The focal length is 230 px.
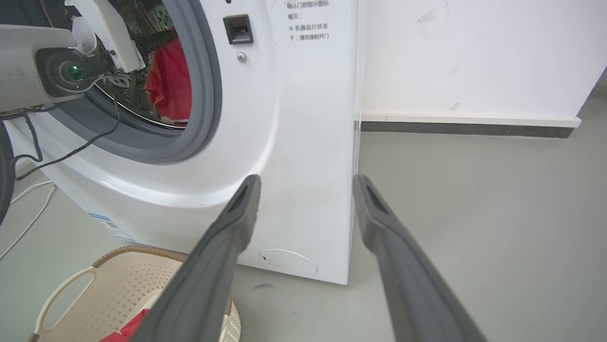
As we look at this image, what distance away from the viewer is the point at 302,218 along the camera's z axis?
1.098 feet

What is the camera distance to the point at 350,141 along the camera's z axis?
228mm

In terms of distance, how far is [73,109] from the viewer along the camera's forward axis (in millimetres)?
350

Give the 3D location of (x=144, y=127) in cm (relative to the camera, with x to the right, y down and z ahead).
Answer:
(-28.5, -7.4, 41.1)

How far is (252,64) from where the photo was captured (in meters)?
0.216

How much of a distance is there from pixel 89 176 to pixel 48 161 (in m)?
0.087

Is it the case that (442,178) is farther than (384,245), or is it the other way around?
(442,178)

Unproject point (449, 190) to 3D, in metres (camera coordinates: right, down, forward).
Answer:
(0.408, 0.060, 0.636)

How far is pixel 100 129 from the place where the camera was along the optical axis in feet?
1.176

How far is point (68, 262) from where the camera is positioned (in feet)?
2.024

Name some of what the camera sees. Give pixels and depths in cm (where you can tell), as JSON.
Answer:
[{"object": "washing machine", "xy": [294, 142], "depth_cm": 24.2}, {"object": "grey rubber ring", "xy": [208, 95]}]

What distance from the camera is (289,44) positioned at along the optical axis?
17.8 cm

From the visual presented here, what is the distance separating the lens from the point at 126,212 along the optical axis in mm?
467

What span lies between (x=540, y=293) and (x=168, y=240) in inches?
30.70

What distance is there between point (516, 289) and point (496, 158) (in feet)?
1.361

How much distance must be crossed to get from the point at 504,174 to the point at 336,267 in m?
0.590

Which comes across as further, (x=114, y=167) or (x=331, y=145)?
(x=114, y=167)

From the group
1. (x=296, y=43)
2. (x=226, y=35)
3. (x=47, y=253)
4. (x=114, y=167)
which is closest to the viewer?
(x=296, y=43)
